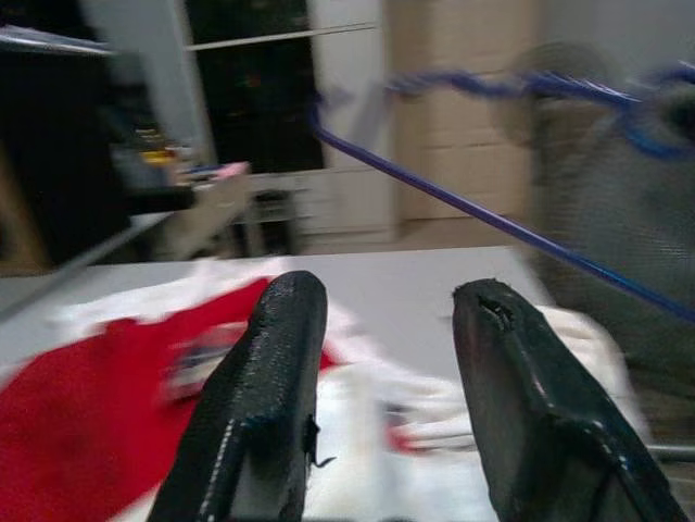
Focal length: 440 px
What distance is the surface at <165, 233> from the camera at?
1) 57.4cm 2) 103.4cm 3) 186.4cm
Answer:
2
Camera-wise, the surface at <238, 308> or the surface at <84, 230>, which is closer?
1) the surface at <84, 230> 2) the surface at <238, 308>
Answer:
2
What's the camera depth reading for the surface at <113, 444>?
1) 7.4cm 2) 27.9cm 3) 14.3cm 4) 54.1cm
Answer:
2
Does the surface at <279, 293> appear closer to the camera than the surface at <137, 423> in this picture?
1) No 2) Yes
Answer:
2
